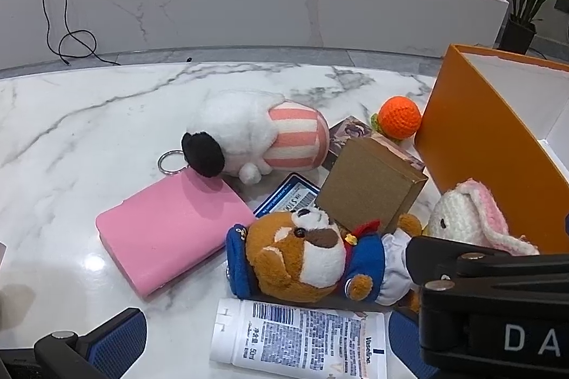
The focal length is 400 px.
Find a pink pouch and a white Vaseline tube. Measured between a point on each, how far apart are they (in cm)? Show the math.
Pink pouch: pixel (165, 229), depth ≈ 27.4 cm
White Vaseline tube: pixel (327, 346), depth ≈ 23.7 cm
Difference across the image ≈ 12.9 cm
Depth difference = 27.4 - 23.7 = 3.7 cm
Total distance = √(difference across the image² + depth difference²) = √(12.9² + 3.7²) = 13.4 cm
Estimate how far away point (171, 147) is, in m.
0.35
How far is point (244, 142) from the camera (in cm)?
28.3
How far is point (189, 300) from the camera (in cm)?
26.4
